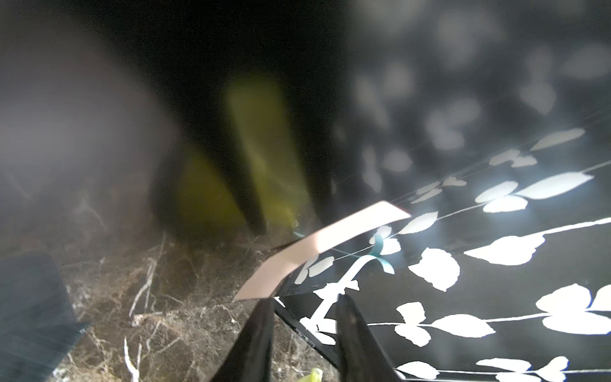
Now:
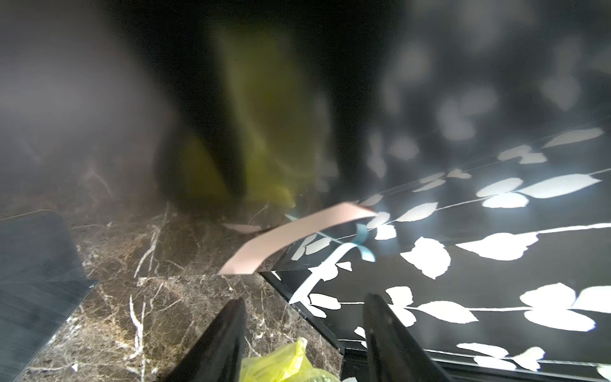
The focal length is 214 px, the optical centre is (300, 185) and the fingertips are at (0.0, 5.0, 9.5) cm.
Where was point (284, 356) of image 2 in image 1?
out of view
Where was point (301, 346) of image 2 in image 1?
[316, 379]
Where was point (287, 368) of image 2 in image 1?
out of view
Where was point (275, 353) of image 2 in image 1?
out of view
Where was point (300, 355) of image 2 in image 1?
out of view
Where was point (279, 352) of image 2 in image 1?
out of view
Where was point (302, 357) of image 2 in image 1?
out of view
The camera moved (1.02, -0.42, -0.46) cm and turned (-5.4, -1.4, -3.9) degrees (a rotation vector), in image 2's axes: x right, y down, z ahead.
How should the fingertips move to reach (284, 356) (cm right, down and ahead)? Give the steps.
Match in image 1: out of view, so can't triangulate
Estimated depth ≈ 23.8 cm
Right of the camera ≈ -1.8 cm
Down from the camera ≈ 17.8 cm
Offset = (right, down, depth) − fingertips = (-1.8, 17.8, 23.8) − (0.0, 5.0, 9.5) = (-1.8, 12.8, 14.3) cm
Between the fingers? no
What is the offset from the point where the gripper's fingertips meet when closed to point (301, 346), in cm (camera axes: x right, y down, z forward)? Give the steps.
Match in image 1: (316, 379)
Lens distortion: small
Without the rotation = (316, 379) rotated by (5.4, 1.4, 3.9) degrees = (308, 346)
Parallax in x = 308 − 301 = 7 px, too small to triangulate
Estimated depth ≈ 25.7 cm
Right of the camera ≈ 0.2 cm
Down from the camera ≈ 18.1 cm
Offset = (right, down, depth) − fingertips = (0.2, 18.1, 25.7) − (0.0, 5.0, 9.5) = (0.2, 13.1, 16.2) cm
Between the fingers? no
